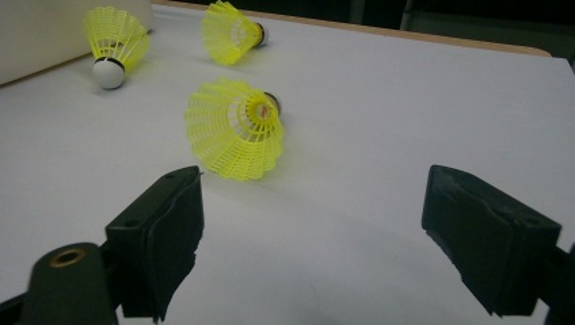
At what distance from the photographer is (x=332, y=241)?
0.157 meters

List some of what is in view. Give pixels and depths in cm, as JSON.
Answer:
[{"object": "white plastic bin", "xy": [41, 41], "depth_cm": 31.2}]

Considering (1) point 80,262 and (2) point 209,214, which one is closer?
(1) point 80,262

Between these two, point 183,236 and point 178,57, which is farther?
point 178,57

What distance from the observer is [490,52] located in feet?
1.159

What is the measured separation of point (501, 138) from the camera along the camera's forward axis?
0.223 meters

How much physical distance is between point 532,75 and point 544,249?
33.2cm

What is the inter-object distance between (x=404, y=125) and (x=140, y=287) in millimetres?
223

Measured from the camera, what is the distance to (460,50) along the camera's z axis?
360mm

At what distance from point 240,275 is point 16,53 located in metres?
0.339

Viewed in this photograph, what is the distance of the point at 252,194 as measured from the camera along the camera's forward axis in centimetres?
18.3

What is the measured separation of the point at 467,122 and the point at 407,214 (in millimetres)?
123

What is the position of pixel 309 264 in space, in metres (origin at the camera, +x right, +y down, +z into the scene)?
(0.011, 0.051, 0.147)

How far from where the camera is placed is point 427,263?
0.146m

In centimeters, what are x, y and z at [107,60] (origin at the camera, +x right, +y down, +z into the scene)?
(-17.4, -9.9, 28.4)

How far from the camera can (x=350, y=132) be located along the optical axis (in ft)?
0.763

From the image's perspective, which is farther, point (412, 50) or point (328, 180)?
point (412, 50)

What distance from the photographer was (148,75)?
317 mm
